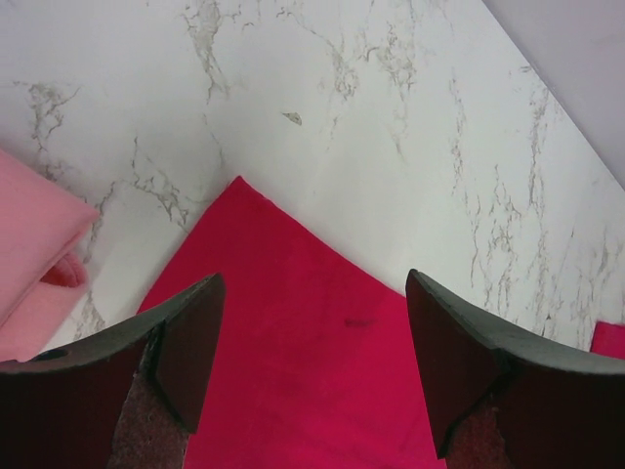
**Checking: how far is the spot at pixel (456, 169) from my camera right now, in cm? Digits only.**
27.6

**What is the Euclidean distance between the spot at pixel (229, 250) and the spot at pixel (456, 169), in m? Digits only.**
0.176

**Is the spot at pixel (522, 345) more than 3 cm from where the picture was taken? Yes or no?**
yes

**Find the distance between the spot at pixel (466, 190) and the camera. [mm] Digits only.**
282

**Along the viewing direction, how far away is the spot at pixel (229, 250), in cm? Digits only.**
19.1

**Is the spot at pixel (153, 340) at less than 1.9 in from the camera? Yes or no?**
no

